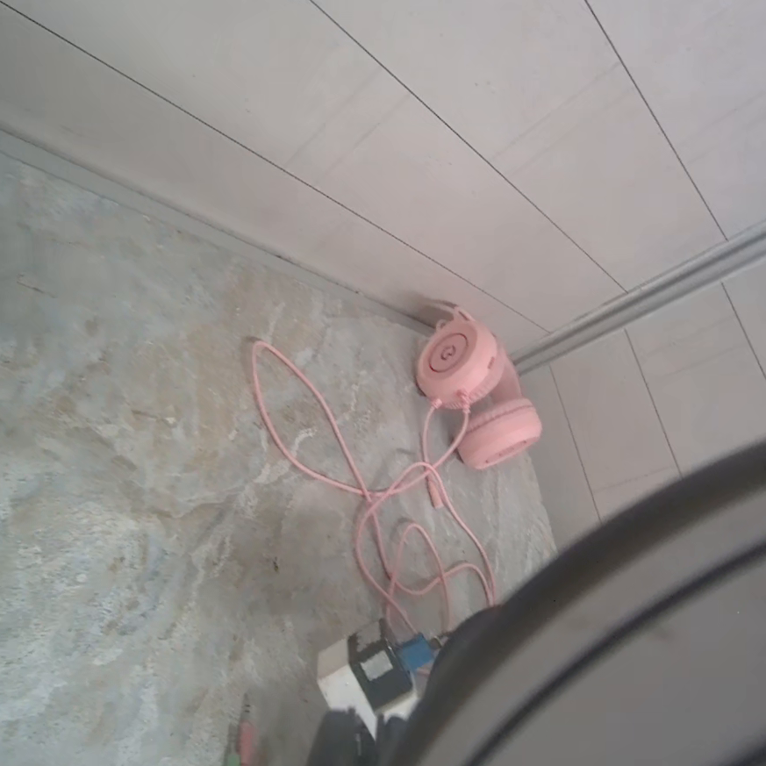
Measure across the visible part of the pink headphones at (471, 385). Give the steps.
Real size ≈ 16.7 cm
Endpoints: (437, 326), (513, 455)
Size in pixels = √((513 − 437)² + (455 − 326)²) = 150 px
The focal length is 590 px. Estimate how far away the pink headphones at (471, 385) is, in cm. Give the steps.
Distance = focal length × real size / size in pixels = 590 × 16.7 / 150 = 65.7 cm
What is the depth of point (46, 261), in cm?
39.9
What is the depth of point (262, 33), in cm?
41.6
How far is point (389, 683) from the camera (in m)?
0.314
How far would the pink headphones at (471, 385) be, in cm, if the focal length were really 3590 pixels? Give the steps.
Distance = focal length × real size / size in pixels = 3590 × 16.7 / 150 = 399.7 cm
